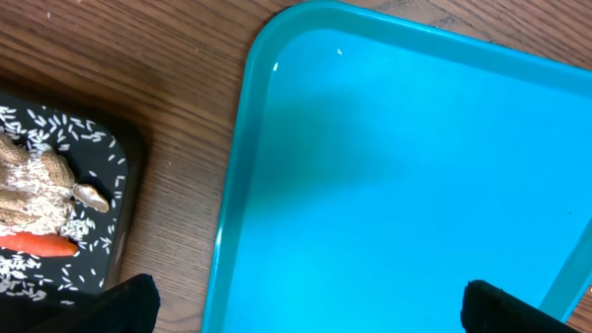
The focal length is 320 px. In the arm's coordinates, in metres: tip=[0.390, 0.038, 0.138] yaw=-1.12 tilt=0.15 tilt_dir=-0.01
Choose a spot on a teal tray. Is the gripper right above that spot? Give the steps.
Teal tray: at (427, 176)
Spot straight below the gripper: (297, 163)
Gap right in the image ≈ 0.097 m
Gap up in the image ≈ -0.010 m
Image right, in the arm's axes = (cos(yaw), sin(yaw)) = (cos(-1.12), sin(-1.12)) = (0.436, -0.900)
Image up, in the arm's axes = (-sin(yaw), cos(yaw)) = (0.900, 0.436)
Move = gap right · image right + gap up · image up = 0.097 · (0.436, -0.900) + (-0.010) · (0.900, 0.436) = (0.033, -0.092) m
Goal = tip + move = (0.390, 0.038) + (0.033, -0.092) = (0.423, -0.054) m
Distance to move = √(0.033² + (-0.092)²) = 0.098 m
Lined up (within 0.02 m)? 0.098 ≥ 0.02, so no
